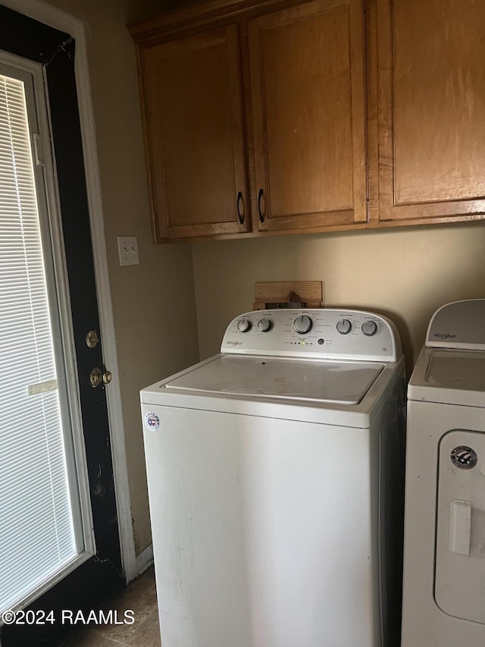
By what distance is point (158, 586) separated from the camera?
153 centimetres

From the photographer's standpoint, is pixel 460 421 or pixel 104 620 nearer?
pixel 460 421

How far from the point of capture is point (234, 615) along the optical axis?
1.40 metres

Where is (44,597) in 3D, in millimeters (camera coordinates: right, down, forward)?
(-654, 903, 1556)

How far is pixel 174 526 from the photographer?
1.46 meters

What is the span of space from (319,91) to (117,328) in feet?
3.62

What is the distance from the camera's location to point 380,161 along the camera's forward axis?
149 centimetres

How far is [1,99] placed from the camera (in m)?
1.39

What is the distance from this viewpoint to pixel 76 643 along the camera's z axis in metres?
1.65

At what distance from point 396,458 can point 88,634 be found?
4.17ft

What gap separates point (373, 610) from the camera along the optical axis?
123cm

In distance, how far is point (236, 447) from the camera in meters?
1.30

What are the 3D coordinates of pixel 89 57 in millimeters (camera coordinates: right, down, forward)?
(-539, -938, 1662)

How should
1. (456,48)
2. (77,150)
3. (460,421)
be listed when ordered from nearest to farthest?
(460,421) → (456,48) → (77,150)

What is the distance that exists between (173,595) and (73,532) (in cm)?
44

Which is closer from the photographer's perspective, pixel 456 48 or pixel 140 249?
pixel 456 48

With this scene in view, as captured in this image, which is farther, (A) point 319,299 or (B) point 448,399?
(A) point 319,299

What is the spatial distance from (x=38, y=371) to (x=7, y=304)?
0.24 metres

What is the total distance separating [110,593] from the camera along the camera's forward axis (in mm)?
1836

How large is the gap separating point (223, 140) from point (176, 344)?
0.90m

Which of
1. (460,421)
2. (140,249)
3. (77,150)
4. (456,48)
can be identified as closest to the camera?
(460,421)

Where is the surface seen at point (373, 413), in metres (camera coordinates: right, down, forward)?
(0.33, 0.22, 1.17)

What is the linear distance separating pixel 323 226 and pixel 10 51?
1.10 m
